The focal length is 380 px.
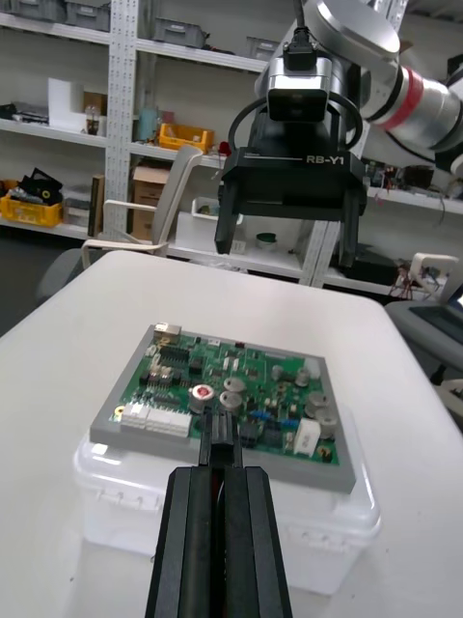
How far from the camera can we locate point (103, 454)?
29.1cm

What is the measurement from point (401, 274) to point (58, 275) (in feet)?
7.86

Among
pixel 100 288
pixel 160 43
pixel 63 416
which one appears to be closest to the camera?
pixel 63 416

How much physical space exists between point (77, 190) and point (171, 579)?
3.01 m

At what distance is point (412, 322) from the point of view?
5.144ft

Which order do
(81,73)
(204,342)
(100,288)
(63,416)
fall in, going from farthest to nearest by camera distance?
1. (81,73)
2. (100,288)
3. (63,416)
4. (204,342)

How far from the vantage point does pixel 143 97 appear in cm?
244.9

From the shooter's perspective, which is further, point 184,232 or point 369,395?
point 184,232

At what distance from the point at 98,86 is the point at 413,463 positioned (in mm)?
2826

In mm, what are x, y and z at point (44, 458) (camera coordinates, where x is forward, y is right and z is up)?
(408, -199, -164)

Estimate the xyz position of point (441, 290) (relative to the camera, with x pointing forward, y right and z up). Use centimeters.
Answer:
(181.9, 103.1, 8.4)

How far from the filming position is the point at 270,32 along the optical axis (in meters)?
2.38

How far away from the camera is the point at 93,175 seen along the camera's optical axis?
2765 millimetres

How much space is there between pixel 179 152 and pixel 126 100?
1.14 meters

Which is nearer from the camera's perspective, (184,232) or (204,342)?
(204,342)

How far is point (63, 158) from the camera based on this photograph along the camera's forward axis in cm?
272.9

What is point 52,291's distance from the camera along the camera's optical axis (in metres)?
1.26

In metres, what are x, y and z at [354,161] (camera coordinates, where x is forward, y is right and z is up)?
(0.293, 0.098, 0.114)

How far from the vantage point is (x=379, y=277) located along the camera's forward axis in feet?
8.98

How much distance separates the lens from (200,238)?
105.46 inches

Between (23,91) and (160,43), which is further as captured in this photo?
(23,91)

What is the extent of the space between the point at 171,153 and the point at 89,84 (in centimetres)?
76.0

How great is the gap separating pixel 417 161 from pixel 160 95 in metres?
1.91
